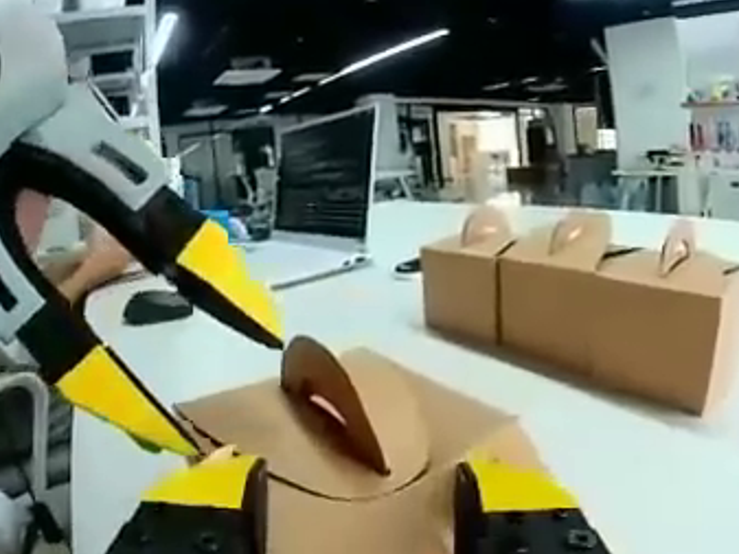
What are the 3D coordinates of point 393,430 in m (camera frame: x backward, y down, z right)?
(-0.131, 0.045, 0.007)

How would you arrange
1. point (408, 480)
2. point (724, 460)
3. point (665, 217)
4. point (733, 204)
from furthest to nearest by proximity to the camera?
point (733, 204), point (665, 217), point (724, 460), point (408, 480)

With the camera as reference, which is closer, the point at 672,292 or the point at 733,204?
the point at 672,292

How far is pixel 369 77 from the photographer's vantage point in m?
5.174

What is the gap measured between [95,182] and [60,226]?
2158 mm

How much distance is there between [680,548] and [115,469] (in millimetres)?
323

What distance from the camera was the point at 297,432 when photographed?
0.148m

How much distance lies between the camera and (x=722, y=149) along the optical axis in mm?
2714

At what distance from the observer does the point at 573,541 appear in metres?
0.069

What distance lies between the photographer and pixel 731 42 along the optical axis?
2526 mm

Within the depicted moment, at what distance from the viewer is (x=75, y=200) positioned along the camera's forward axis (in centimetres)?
14.9

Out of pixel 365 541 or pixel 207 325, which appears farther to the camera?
pixel 207 325

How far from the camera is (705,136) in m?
2.850

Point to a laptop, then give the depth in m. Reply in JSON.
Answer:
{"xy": [325, 176], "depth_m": 0.839}

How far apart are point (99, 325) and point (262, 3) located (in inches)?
162.67

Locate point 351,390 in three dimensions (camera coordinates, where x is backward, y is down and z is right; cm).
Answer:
(-14.1, 3.5, -0.5)

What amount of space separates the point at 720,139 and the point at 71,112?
3981mm

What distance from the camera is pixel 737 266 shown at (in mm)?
247
